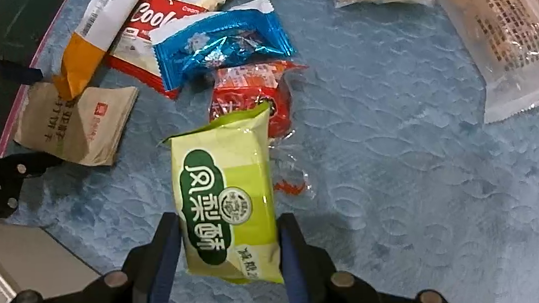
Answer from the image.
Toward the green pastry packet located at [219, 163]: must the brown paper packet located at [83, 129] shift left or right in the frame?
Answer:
right
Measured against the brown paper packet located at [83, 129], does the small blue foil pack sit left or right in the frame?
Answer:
right
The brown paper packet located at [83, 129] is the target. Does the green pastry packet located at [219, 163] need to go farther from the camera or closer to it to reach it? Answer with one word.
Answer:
farther
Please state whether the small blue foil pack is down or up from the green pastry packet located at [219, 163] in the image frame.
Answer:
up
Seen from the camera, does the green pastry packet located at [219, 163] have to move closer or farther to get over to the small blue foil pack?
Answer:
farther
